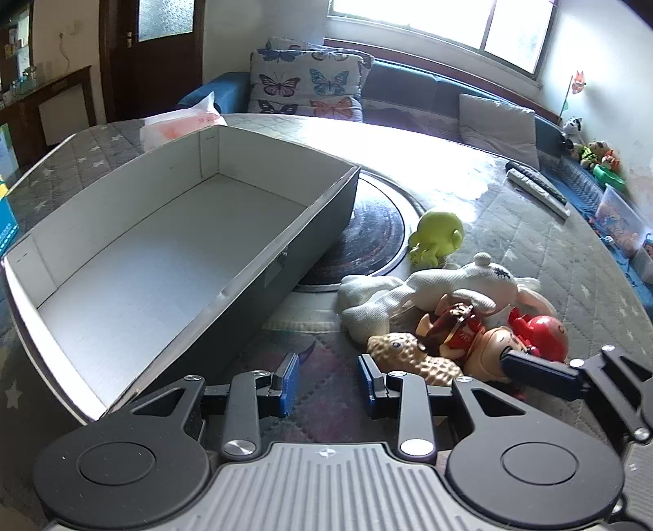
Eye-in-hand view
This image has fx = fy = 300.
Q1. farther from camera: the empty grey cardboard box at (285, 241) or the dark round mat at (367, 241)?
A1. The dark round mat sits farther back.

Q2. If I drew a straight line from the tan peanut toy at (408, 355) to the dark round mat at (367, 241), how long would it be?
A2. My estimate is 15.6 centimetres.

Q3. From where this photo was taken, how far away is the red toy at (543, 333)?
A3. Close to 19.1 centimetres.

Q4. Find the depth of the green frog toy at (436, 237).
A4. That's 26.7 centimetres.

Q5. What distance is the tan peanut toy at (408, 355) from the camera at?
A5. The depth is 16.9 centimetres.

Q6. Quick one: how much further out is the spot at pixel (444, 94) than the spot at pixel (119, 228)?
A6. Around 130.7 centimetres, I think.

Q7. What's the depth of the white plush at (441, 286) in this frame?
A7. About 21.9 centimetres from the camera.

